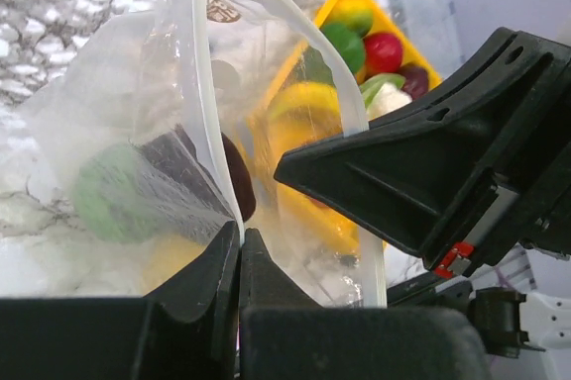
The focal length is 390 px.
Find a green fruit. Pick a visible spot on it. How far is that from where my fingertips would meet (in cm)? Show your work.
Where the fingertips would meet: pixel (239, 236), depth ≈ 14.9 cm
Green fruit: pixel (345, 40), depth ≈ 50.4 cm
Ahead = object depth - fingertip depth = 50.4 - 14.9 = 35.5 cm
Right of the fingertips ≈ 12.2 cm
Down from the fingertips ≈ -21.2 cm
Total distance = √(ahead² + right² + down²) = √(35.5² + 12.2² + (-21.2)²) = 43.1 cm
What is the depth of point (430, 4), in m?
0.755
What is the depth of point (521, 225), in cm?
15.2
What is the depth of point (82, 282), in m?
0.374
